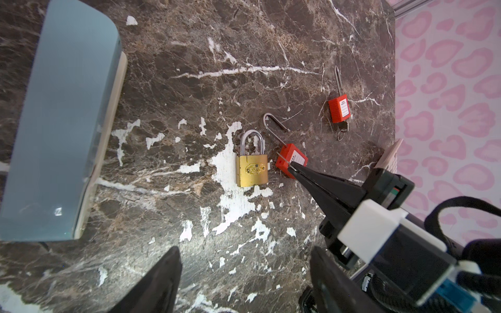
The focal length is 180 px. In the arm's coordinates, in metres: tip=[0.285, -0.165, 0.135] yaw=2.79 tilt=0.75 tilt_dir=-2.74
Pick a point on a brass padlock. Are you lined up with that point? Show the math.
Brass padlock: at (251, 171)
Where the gripper would land if lowered vertically: (178, 206)
Offset right in the image: about 0.090 m
Offset up in the image: about 0.034 m
Image right, in the arm's axes = (cos(yaw), sin(yaw)) = (cos(2.79), sin(2.79)) = (-0.939, 0.344)
Image up, in the arm's axes = (-sin(yaw), cos(yaw)) = (-0.344, -0.939)
Move = offset right * image right + offset up * image up = 0.090 * (-0.939, 0.344) + 0.034 * (-0.344, -0.939) = (-0.096, -0.001) m
Target = tip + move = (0.285, -0.165) + (-0.096, -0.001) = (0.189, -0.166) m
Length of the move = sqrt((-0.096)^2 + (-0.001)^2) = 0.096 m
Lined up (within 0.02 m)? 0.096 >= 0.02, so no
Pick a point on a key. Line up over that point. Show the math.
Key: at (342, 127)
Where the gripper would land if lowered vertically: (178, 206)
Offset right in the image: about 0.334 m
Offset up in the image: about 0.112 m
Image right, in the arm's axes = (cos(yaw), sin(yaw)) = (cos(2.79), sin(2.79)) = (-0.939, 0.344)
Image up, in the arm's axes = (-sin(yaw), cos(yaw)) = (-0.344, -0.939)
Move = offset right * image right + offset up * image up = 0.334 * (-0.939, 0.344) + 0.112 * (-0.344, -0.939) = (-0.352, 0.010) m
Target = tip + move = (0.285, -0.165) + (-0.352, 0.010) = (-0.067, -0.155) m
Length of the move = sqrt((-0.352)^2 + 0.010^2) = 0.352 m
Lined up before the move (within 0.02 m)? 0.352 >= 0.02, so no
